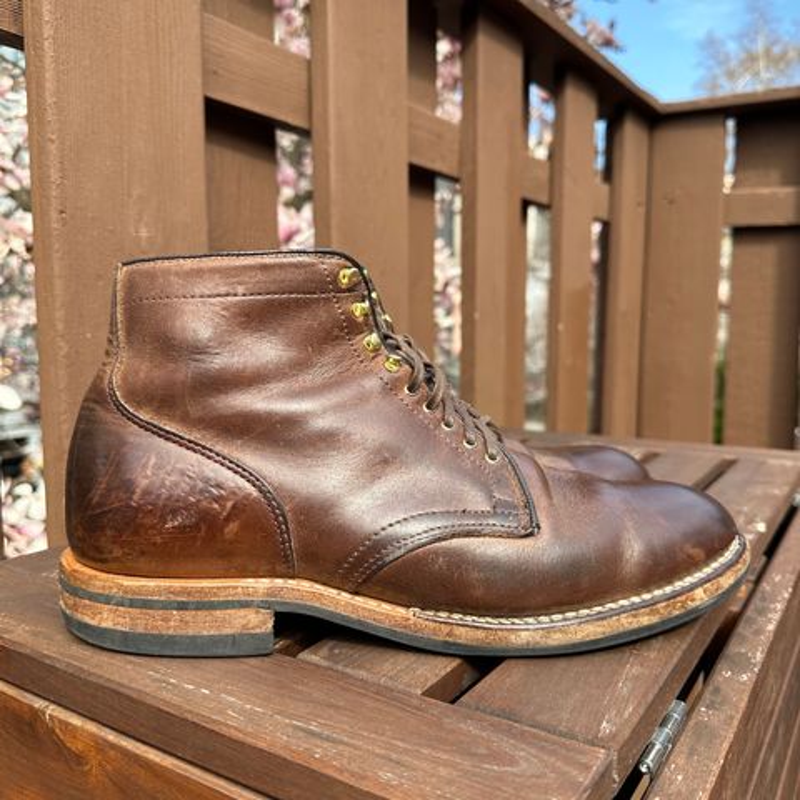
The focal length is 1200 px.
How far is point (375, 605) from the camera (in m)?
0.537
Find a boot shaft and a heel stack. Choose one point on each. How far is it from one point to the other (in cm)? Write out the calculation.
Boot shaft: at (267, 427), depth: about 53.8 cm
Heel stack: at (164, 614), depth: about 52.3 cm
Gap across the image: about 9.2 cm
Depth gap = 53.8 - 52.3 = 1.5 cm
Total distance = sqrt(gap across the image^2 + depth gap^2) = sqrt(9.2^2 + 1.5^2) = 9.3 cm
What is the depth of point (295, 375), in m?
0.545
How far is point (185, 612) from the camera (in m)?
0.525
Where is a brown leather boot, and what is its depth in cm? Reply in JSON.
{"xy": [342, 487], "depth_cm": 53.7}
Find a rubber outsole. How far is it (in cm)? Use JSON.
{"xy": [415, 627], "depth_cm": 53.6}
